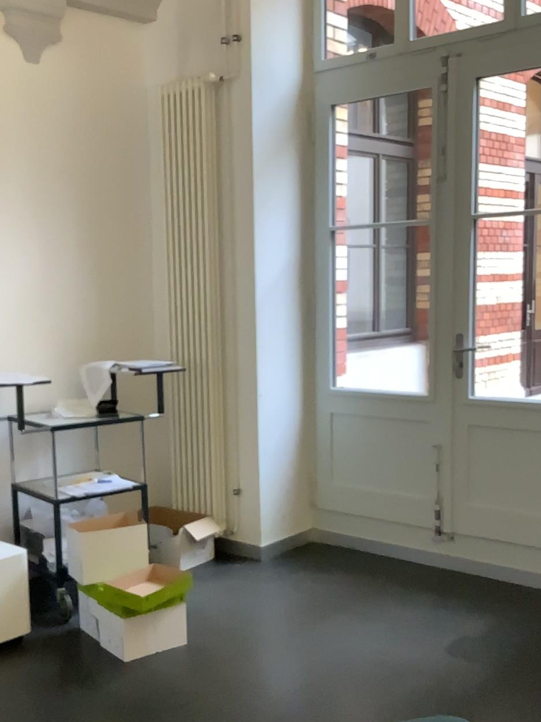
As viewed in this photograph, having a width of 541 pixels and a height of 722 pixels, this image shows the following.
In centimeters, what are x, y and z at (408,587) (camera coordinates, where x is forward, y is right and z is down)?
(463, 68, 112)

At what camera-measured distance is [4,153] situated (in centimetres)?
468

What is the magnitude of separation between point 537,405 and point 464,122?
1426 millimetres

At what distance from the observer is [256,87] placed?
5.01m

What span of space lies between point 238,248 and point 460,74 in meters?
1.38

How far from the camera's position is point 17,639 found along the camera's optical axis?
393cm

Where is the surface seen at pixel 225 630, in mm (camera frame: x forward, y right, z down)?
(4066, -198, 1191)

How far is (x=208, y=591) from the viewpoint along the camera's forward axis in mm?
4613

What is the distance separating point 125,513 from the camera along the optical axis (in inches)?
173

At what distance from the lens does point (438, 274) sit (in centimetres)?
481

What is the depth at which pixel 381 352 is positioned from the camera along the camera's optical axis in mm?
5045

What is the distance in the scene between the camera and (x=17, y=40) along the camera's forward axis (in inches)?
185

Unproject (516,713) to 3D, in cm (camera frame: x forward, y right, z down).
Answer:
(328, 86, 123)

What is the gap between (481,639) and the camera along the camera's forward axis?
3939 millimetres
